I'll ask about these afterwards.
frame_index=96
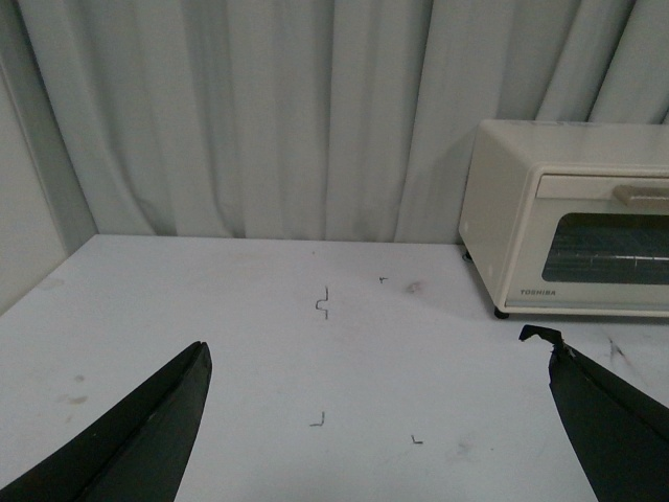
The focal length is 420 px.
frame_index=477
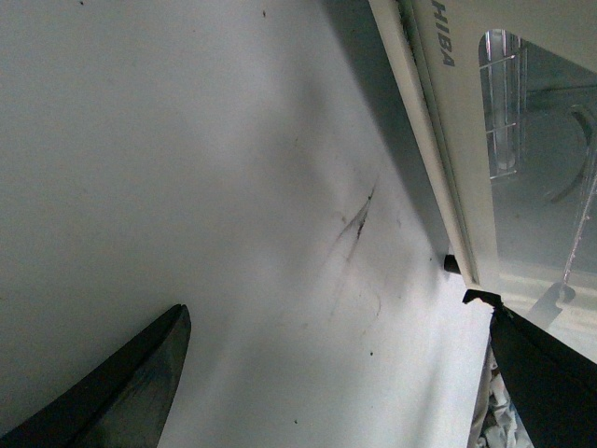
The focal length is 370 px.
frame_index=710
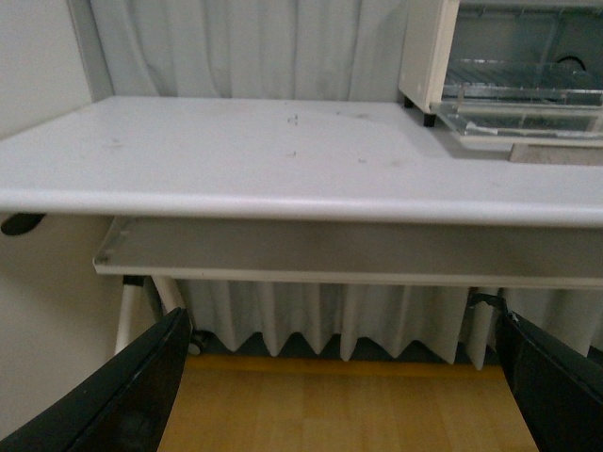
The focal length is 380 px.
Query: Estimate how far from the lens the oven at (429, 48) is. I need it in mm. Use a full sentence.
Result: The camera sees the oven at (429, 48) at a depth of 502 mm.
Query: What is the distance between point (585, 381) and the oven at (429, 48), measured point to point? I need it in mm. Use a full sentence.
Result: The direct distance between point (585, 381) and the oven at (429, 48) works out to 522 mm.
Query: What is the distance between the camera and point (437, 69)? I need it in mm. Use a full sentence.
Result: From the lens, point (437, 69) is about 484 mm away.
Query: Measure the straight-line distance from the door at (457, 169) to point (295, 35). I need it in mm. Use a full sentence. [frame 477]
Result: The door at (457, 169) and point (295, 35) are 97 mm apart.
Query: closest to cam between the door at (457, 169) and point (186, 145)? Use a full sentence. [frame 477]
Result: Between point (186, 145) and the door at (457, 169), the nearer to the camera turns out to be point (186, 145).
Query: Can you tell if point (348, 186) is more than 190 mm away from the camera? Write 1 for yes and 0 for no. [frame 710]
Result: 1
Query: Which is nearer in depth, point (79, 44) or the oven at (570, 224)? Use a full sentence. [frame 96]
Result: Comparing point (79, 44) with the oven at (570, 224), the nearer to the camera is the oven at (570, 224).
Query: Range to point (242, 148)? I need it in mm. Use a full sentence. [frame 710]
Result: As far as I can tell, point (242, 148) is 508 mm from the camera.
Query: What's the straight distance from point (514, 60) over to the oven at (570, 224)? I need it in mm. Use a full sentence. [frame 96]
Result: The real-world distance between point (514, 60) and the oven at (570, 224) is approximately 239 mm.
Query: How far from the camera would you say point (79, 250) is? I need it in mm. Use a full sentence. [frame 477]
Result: The z-distance from the camera to point (79, 250) is 76 mm.
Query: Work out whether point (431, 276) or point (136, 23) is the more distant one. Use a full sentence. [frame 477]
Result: Of point (431, 276) and point (136, 23), the more distant from the viewpoint is point (431, 276).
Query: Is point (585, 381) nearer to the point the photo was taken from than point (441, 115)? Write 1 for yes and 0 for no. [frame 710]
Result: 1
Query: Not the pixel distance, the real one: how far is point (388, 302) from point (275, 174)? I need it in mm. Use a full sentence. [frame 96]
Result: The distance separating point (388, 302) and point (275, 174) is roughly 249 mm.
